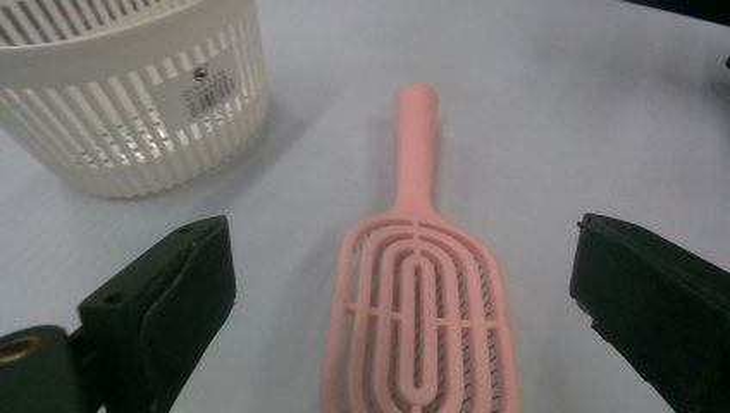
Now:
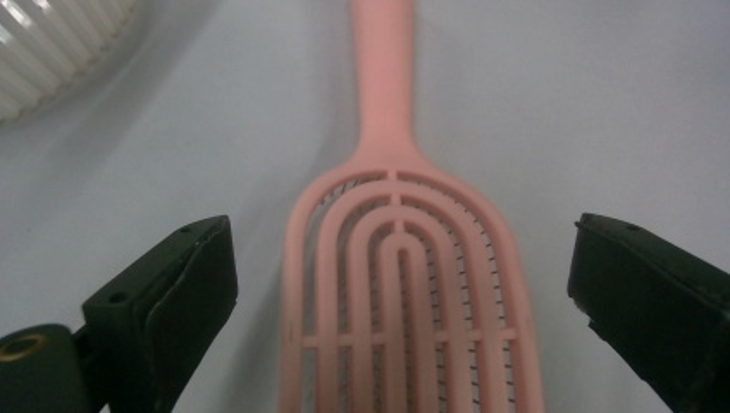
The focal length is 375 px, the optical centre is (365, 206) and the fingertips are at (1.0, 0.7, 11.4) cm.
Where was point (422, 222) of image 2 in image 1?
[433, 251]
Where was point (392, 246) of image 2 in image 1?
[410, 263]
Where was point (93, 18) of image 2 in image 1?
[231, 139]
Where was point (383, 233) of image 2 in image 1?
[405, 255]
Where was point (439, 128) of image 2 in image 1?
[456, 207]
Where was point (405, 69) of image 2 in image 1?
[429, 162]
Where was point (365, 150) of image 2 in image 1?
[397, 208]
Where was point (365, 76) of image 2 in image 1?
[401, 164]
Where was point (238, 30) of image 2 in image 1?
[321, 141]
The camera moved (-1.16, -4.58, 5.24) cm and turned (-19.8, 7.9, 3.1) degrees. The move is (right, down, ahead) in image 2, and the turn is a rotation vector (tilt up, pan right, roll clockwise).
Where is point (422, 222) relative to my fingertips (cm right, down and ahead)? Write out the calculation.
Same point in image 1: (433, 251)
Lens distortion: small
With the camera's turn undone = (433, 251) rotated by (19.8, -7.9, -3.1) degrees = (380, 117)
Parallax in y = 117 − 222 = -105 px
Pixels from centre = 117 − 206 = -89 px
Depth = (focal length × move down − pixels from centre × move ahead) / parallax = (375 × (-4.58) − (-89) × 5.24) / (-105) = (-1717.5 − (-466.36)) / (-105) = -1251.14 / (-105) = 11.9 cm
Right of the camera = (x − centre x) × depth / focal length = (422 − 365) × 11.9 / 375 = 1.8 cm
Down from the camera = (y − centre y) × depth / focal length = (222 − 206) × 11.9 / 375 = 0.5 cm
From the fingertips = (right, down, depth) − fingertips = (1.8, 0.5, 11.9) − (1.0, 0.7, 11.4) = (0.8, -0.2, 0.5) cm
Between the fingers? maybe
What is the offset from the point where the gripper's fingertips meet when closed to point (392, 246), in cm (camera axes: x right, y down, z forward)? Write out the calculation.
Same point in image 1: (410, 263)
Lens distortion: small
With the camera's turn undone = (410, 263) rotated by (19.8, -7.9, -3.1) degrees = (357, 131)
Parallax in y = 131 − 246 = -115 px
Pixels from centre = 131 − 206 = -75 px
Depth = (focal length × move down − pixels from centre × move ahead) / parallax = (375 × (-4.58) − (-75) × 5.24) / (-115) = (-1717.5 − (-393)) / (-115) = -1324.5 / (-115) = 11.5 cm
Right of the camera = (x − centre x) × depth / focal length = (392 − 365) × 11.5 / 375 = 0.8 cm
Down from the camera = (y − centre y) × depth / focal length = (246 − 206) × 11.5 / 375 = 1.2 cm
From the fingertips = (right, down, depth) − fingertips = (0.8, 1.2, 11.5) − (1.0, 0.7, 11.4) = (-0.2, 0.5, 0.1) cm
Between the fingers? yes
